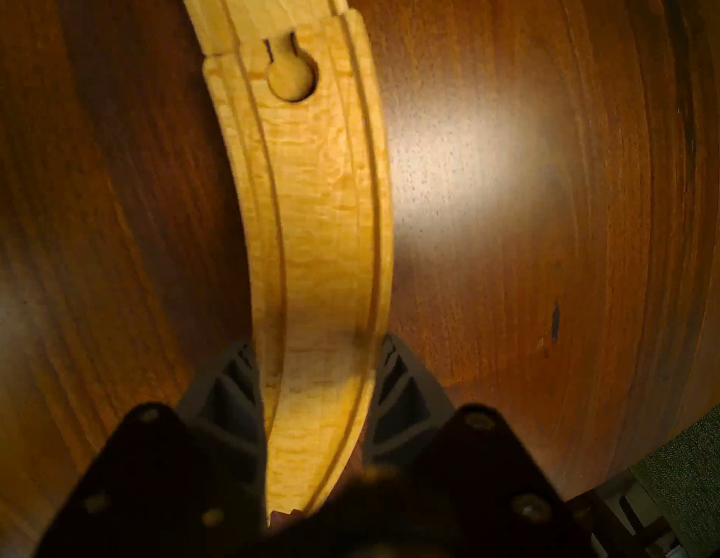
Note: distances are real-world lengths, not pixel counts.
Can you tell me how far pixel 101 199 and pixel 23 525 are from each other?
191 mm

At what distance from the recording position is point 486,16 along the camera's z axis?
10.1cm

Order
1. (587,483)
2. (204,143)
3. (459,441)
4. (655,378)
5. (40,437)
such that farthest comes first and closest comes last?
(587,483), (655,378), (40,437), (204,143), (459,441)

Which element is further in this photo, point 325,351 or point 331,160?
point 325,351

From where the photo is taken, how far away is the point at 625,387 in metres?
0.176

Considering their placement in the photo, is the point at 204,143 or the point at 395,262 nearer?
the point at 204,143

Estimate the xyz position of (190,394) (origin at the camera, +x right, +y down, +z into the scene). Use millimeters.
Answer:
(-42, 30, 86)

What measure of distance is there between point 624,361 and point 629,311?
2.8cm

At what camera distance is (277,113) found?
3.37 inches

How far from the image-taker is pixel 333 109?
88 mm

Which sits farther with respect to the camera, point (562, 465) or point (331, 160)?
point (562, 465)

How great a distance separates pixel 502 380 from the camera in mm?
154

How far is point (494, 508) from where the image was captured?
0.190 feet

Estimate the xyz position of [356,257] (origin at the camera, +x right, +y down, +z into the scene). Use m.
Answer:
(-0.001, -0.006, 0.104)

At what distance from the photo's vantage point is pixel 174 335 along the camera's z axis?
4.63 inches

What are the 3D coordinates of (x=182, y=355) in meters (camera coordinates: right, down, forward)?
(-0.062, 0.028, 0.121)

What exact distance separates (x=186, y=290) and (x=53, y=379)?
0.219 feet

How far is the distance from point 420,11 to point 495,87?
33 mm

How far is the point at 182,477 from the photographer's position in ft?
0.200

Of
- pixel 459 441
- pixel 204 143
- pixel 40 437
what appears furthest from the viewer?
pixel 40 437

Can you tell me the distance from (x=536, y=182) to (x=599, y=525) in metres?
1.209

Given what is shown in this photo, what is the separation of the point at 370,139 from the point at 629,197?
0.368 feet

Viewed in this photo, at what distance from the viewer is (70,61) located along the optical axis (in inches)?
3.18
